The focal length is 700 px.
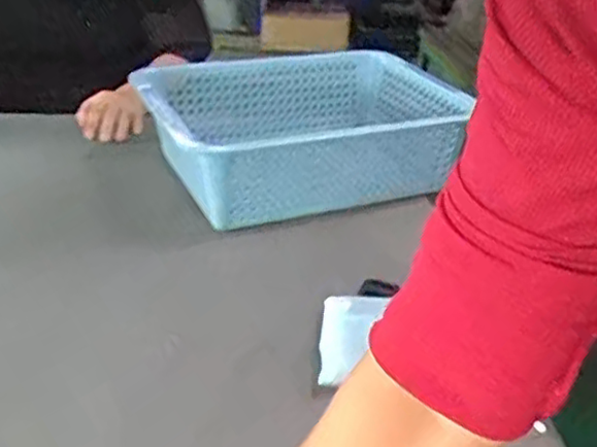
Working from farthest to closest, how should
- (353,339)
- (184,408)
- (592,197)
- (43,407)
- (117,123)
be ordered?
(117,123) > (184,408) > (43,407) > (353,339) > (592,197)

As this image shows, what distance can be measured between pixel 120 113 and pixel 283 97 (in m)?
0.258

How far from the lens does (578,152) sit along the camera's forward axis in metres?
0.254

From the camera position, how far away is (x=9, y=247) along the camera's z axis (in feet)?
3.485

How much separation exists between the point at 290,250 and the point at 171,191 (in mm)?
461

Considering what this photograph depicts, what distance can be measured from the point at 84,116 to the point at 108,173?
0.341ft

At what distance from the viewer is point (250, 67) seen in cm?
105.9

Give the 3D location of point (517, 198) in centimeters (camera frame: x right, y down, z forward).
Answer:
(8.7, -1.0, 27.6)

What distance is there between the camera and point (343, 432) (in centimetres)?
33.9

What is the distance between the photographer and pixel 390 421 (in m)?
0.331

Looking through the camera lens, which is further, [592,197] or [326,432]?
[326,432]

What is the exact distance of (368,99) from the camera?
1128 mm

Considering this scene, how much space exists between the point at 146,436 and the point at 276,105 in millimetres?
553

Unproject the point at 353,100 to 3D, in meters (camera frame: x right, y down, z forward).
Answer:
(0.088, -0.199, 1.132)

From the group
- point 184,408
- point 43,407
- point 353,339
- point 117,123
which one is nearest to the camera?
point 353,339

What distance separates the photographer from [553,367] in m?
0.310

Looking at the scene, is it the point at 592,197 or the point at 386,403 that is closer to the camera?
the point at 592,197

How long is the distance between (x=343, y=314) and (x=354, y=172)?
0.261 metres

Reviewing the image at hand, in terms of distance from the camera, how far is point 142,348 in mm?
748

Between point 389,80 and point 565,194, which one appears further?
point 389,80

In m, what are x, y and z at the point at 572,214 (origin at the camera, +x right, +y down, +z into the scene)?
(0.106, -0.003, 0.267)

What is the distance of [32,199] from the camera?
1.063m

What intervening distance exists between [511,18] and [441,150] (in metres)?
0.665
